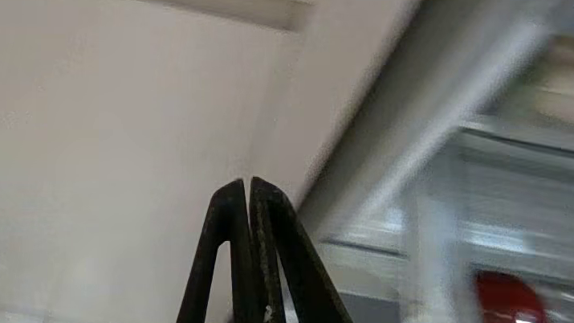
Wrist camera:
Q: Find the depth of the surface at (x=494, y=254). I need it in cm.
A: About 68.3 cm.
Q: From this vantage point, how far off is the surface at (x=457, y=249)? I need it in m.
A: About 0.542 m.
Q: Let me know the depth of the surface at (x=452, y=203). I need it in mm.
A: About 583 mm.
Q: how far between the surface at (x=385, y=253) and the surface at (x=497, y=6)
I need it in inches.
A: About 16.2 in.
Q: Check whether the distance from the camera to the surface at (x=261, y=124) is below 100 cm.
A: Yes.
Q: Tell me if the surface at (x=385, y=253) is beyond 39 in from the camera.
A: No.
